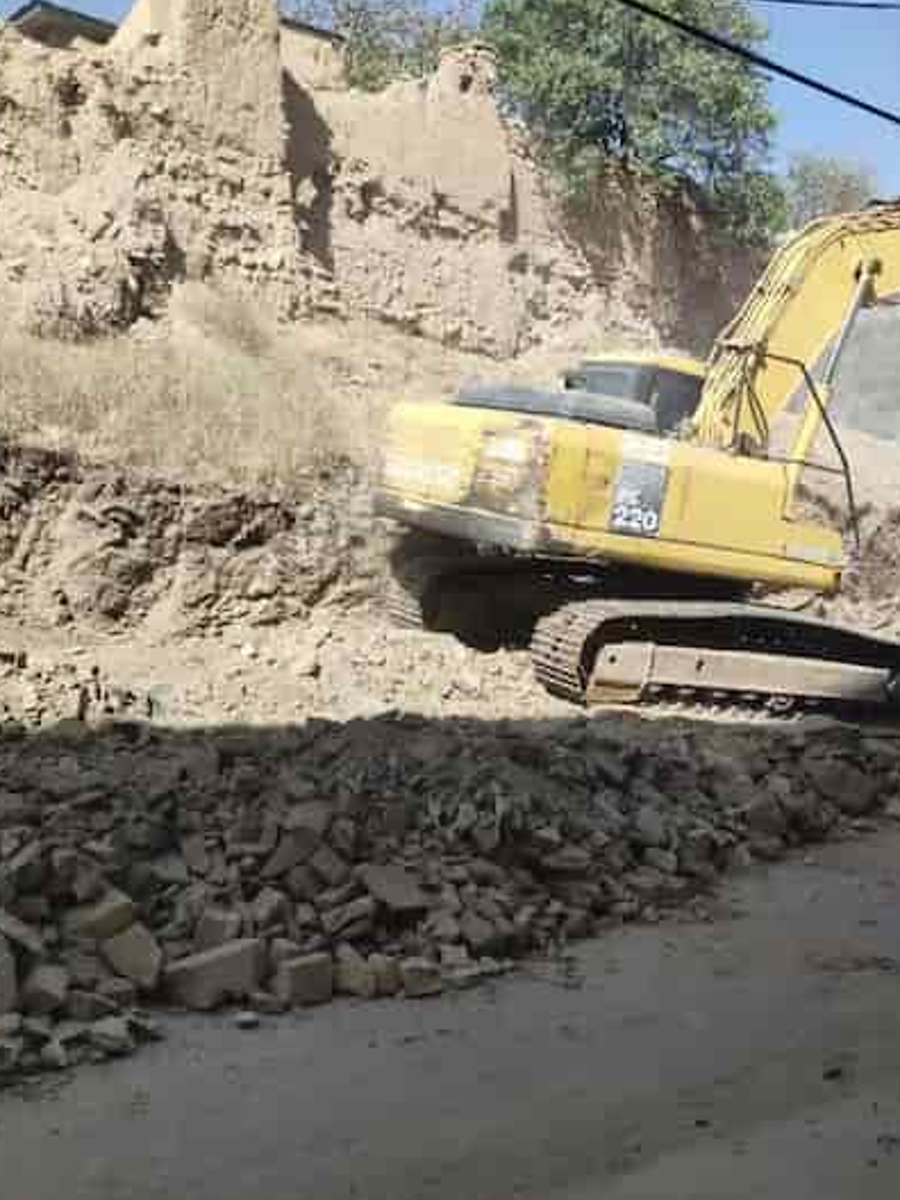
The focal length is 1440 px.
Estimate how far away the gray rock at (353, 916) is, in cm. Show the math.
Edge pixels: (323, 930), (377, 904)
Actual span ≈ 21.9 cm
Apparent span = √((377 − 323)² + (930 − 904)²) = 60 px
Distance from the camera = focal length × actual span / apparent span = 1440 × 21.9 / 60 = 525.6 cm
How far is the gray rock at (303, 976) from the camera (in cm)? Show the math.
Edge pixels: (271, 981), (334, 981)
Actual span ≈ 21.3 cm
Apparent span = 334 − 271 = 63 px
Distance from the camera = focal length × actual span / apparent span = 1440 × 21.3 / 63 = 486.9 cm
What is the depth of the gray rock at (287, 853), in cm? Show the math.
Edge pixels: (307, 831), (272, 877)
Actual span ≈ 22.3 cm
Apparent span = √((307 − 272)² + (877 − 831)²) = 58 px
Distance from the camera = focal length × actual span / apparent span = 1440 × 22.3 / 58 = 553.7 cm
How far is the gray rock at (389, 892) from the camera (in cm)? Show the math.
Edge pixels: (357, 871), (427, 907)
Actual span ≈ 29.8 cm
Apparent span = √((427 − 357)² + (907 − 871)²) = 79 px
Distance from the camera = focal length × actual span / apparent span = 1440 × 29.8 / 79 = 543.2 cm
